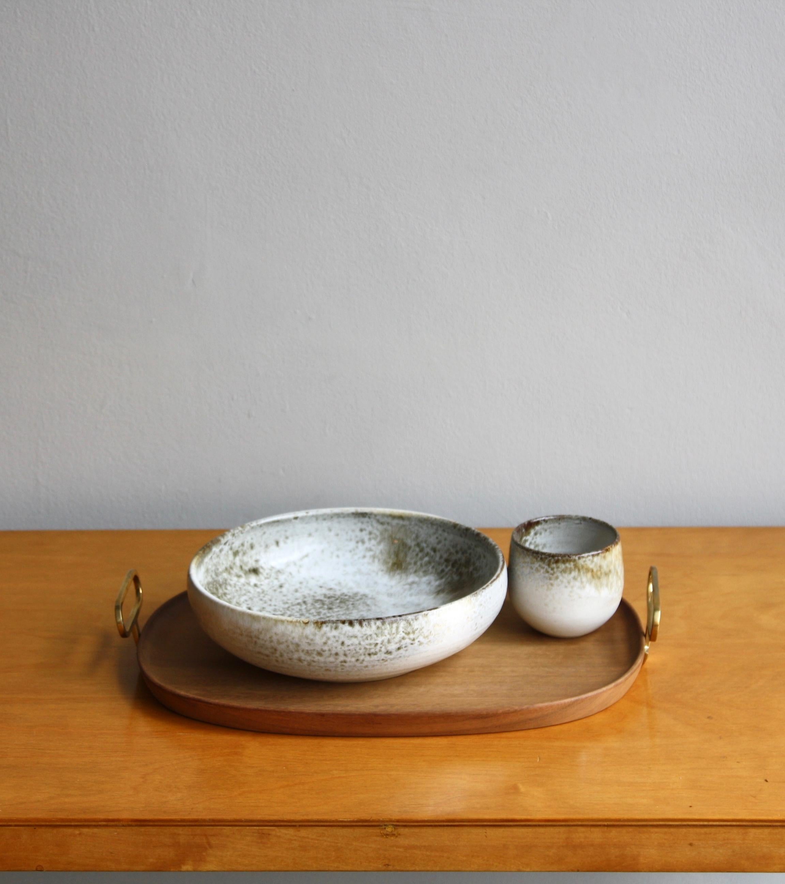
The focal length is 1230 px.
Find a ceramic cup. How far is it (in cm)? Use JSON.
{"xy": [566, 574], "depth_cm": 88.5}
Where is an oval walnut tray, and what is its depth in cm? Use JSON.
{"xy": [401, 703], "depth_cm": 83.4}
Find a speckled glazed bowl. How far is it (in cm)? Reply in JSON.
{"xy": [347, 591], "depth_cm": 98.7}
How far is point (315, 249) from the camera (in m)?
1.159
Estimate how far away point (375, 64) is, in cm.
111.4
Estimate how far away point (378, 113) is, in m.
1.124
